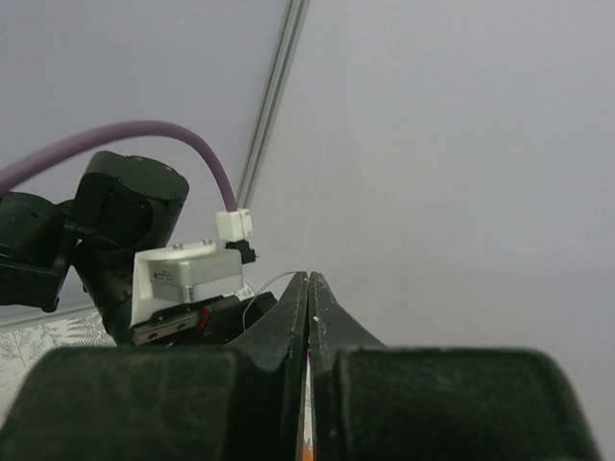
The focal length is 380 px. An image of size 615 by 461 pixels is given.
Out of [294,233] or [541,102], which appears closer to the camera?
[541,102]

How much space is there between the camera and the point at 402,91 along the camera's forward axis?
59.9 cm

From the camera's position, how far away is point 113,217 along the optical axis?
262 millimetres

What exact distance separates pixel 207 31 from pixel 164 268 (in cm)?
62.1

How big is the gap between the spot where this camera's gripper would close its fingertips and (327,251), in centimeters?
63.0

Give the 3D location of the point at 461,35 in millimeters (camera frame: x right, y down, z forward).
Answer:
(209, -277, 517)

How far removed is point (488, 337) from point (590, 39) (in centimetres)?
39.7

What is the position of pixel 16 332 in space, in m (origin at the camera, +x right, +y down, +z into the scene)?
(-0.553, 0.184, 0.698)

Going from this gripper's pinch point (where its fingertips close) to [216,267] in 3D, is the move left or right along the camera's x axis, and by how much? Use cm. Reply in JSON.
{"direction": "left", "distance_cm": 5.1}

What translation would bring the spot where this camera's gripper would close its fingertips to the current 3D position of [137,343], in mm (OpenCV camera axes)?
(-105, 47, 80)

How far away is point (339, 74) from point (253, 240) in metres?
0.471

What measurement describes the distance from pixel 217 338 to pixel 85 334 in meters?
0.611

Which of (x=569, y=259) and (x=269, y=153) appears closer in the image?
(x=569, y=259)

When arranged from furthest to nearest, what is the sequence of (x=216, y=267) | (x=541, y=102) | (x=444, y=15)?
(x=444, y=15) > (x=541, y=102) > (x=216, y=267)

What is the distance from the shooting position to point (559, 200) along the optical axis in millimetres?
459

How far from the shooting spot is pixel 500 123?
0.497 metres

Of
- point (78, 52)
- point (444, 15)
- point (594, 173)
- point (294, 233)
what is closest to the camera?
point (594, 173)

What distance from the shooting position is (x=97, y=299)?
0.280m

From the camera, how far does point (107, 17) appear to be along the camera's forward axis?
58.0cm

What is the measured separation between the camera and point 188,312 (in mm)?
255

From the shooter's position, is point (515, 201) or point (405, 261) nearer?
point (515, 201)

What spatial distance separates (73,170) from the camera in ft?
2.232

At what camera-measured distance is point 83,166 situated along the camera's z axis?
2.250ft

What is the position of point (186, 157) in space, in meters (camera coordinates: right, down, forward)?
(-0.267, -0.166, 0.805)

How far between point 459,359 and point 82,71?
2.422 feet

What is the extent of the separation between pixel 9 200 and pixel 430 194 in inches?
20.37

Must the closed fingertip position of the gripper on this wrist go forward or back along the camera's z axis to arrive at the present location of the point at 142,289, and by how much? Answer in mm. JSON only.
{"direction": "forward", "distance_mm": 73}
